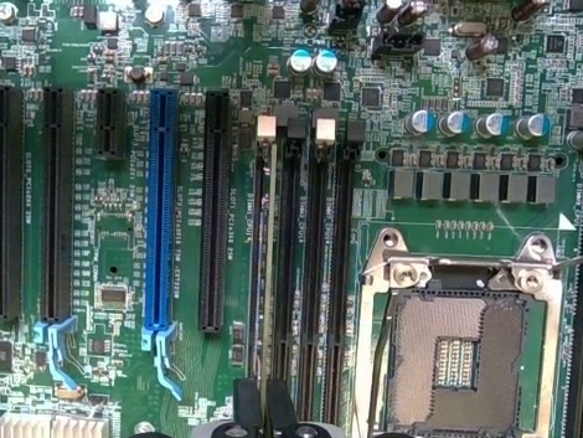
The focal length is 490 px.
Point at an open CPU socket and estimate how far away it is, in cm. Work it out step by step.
Location: (453, 361)
Opposite edges: (357, 339), (557, 354)
Apparent size = √((557 - 357)² + (354 - 339)²) = 201 px
Real size ≈ 7.7 cm
Distance from the camera = focal length · real size / apparent size = 490 · 7.7 / 201 = 18.8 cm
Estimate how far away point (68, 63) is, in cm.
19.0
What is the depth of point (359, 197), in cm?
18.8
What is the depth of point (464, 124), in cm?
17.8
